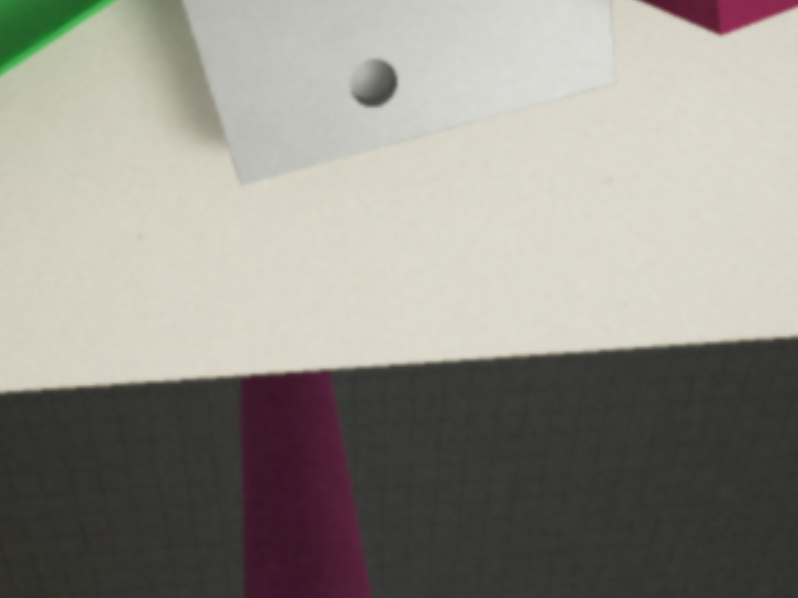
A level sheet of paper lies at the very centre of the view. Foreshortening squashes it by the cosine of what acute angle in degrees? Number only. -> 31
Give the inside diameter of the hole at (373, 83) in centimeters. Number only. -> 1.3
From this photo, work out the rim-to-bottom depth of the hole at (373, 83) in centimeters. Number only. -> 0.9
